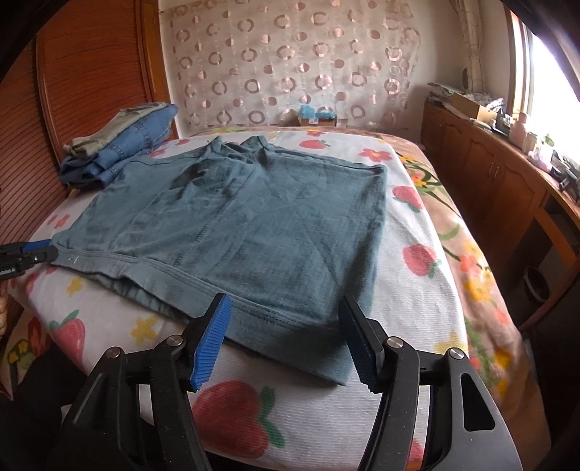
How far does the camera sit from the spot at pixel (331,400)?
A: 5.7 inches B: 3.7 inches
B
Is the spot at pixel (407,182) less than 20 inches away from where the picture was taken?
A: No B: Yes
B
I want the depth gap: how far behind the spot at pixel (217,302) is the spot at pixel (241,270)?
A: 1.5 inches B: 2.1 inches
B
Camera-wise, the spot at pixel (227,303) or the spot at pixel (114,232), which is closer?
A: the spot at pixel (227,303) B: the spot at pixel (114,232)
A
does the spot at pixel (440,216) sit further than 60 inches away from the lens
A: Yes B: No
B
What's the 3D distance the spot at pixel (440,216) to the spot at pixel (407,182)?
A: 9.5 inches B: 19.6 inches
B
